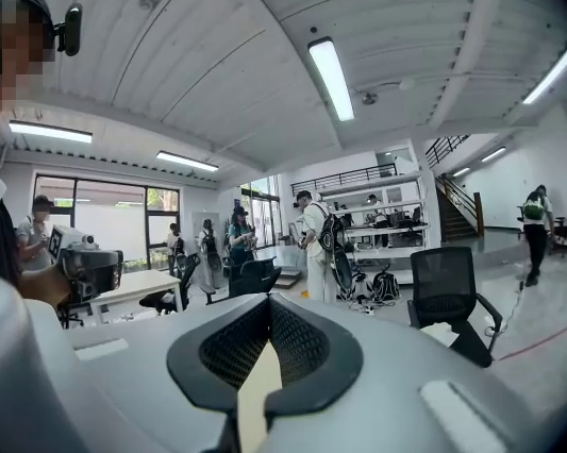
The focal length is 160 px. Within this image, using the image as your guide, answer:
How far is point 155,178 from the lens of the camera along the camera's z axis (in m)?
3.006

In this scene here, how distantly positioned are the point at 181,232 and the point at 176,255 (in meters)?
0.676

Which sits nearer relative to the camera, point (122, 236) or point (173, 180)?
point (122, 236)

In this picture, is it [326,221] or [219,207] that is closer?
[326,221]

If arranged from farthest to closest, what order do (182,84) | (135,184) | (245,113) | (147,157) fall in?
1. (135,184)
2. (147,157)
3. (245,113)
4. (182,84)

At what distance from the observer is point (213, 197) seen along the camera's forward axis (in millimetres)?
4507

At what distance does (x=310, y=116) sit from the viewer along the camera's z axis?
2.098 metres

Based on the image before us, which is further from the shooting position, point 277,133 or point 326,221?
point 277,133

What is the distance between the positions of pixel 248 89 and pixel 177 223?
3743mm

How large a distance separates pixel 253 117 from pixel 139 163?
106.10 inches

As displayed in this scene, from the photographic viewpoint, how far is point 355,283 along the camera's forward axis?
7.690ft

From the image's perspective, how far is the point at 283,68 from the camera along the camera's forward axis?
47.24 inches

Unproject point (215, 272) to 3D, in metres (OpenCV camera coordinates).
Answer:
(-1.604, 1.124, 3.554)

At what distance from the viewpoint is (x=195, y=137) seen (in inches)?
84.28

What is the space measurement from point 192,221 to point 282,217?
2.967 m

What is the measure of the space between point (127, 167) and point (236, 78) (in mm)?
3125

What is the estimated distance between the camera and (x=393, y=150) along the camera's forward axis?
6.965m

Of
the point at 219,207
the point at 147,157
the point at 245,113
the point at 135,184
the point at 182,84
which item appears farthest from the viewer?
the point at 219,207

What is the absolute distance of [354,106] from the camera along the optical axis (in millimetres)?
1893

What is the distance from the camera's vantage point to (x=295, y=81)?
1.393 meters

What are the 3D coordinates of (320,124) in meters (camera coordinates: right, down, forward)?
(0.642, -1.666, 2.331)

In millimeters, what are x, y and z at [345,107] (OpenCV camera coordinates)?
(722, -1318, 1483)

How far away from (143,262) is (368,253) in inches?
190.37
